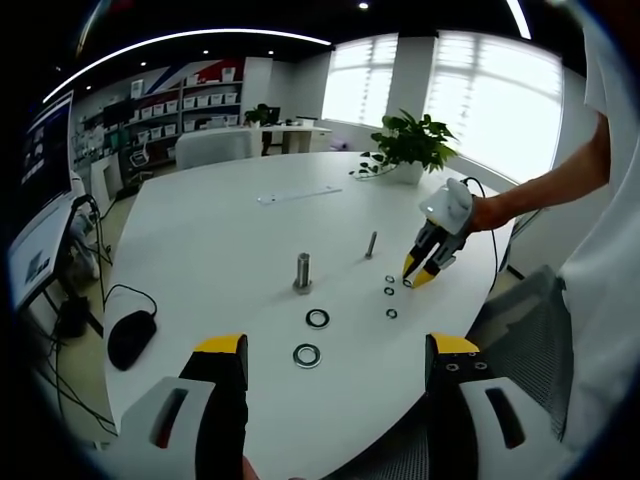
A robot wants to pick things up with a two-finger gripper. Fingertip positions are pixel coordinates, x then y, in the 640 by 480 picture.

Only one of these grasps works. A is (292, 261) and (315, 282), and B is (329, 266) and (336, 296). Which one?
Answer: A

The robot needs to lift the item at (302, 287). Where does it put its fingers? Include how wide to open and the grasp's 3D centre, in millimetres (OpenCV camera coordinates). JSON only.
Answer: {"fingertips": [[289, 279], [315, 265]], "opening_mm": 52, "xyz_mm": [-46, 43, 328]}

